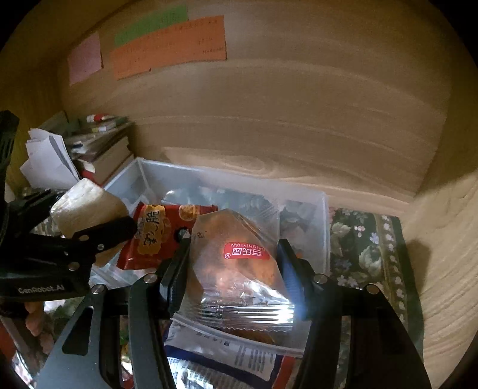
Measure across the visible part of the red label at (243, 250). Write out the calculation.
Physical span ≈ 2.2 cm
Edges: (223, 250), (266, 251)
Span in the image = √((266 - 223)² + (251 - 250)²) = 43 px
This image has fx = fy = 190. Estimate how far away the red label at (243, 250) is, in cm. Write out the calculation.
Depth = focal length · physical span / span in the image = 190 · 2.2 / 43 = 9.7 cm
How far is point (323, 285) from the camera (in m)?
0.066
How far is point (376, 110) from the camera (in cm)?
15.3
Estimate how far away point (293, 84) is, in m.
0.174
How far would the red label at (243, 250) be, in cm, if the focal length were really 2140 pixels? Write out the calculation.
Depth = focal length · physical span / span in the image = 2140 · 2.2 / 43 = 109.5 cm
